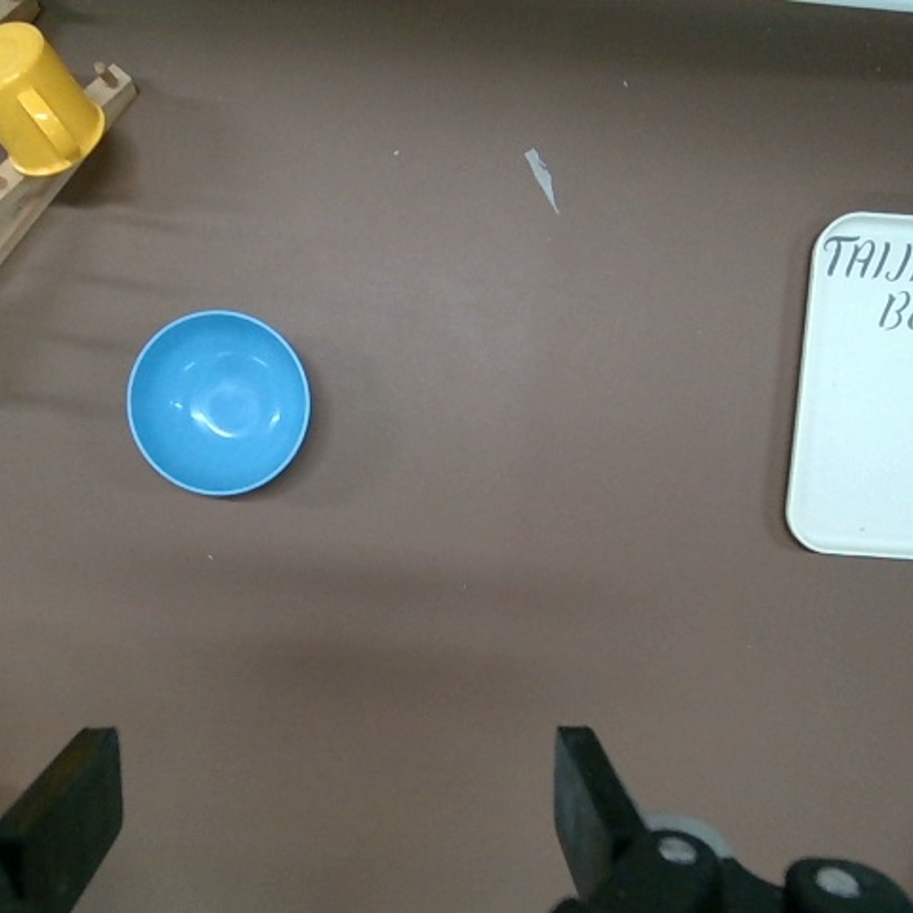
Q: Compute the x-y correction (end-effector frame, no approach) needed to point the gripper at the blue bowl @ x=217, y=390.
A: 0.122 m to the left, 0.083 m up
Q: How far ahead of the fingertips, along the gripper's axis, is the blue bowl @ x=217, y=390?
A: 0.419 m
